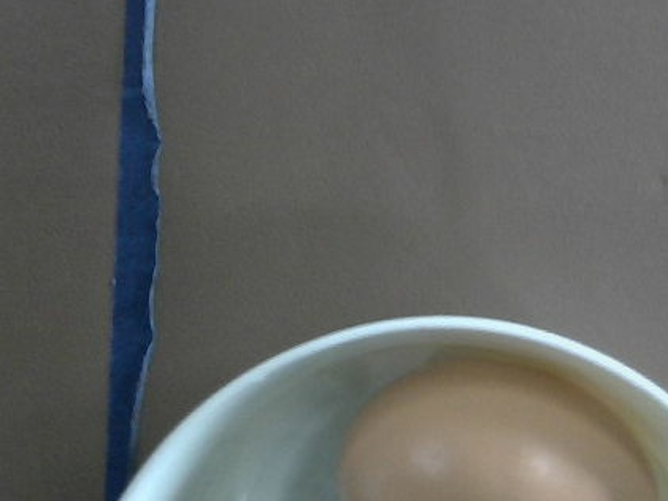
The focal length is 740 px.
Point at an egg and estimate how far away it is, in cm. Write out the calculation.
Pixel: (473, 451)
Endpoints: (343, 450), (640, 450)
Apparent size = 640 - 343 = 297 px
Physical size ≈ 5.9 cm
Distance = focal length · physical size / apparent size = 740 · 5.9 / 297 = 14.7 cm
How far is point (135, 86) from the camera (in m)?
0.175
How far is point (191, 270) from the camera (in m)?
0.172
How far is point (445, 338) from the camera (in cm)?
15.1
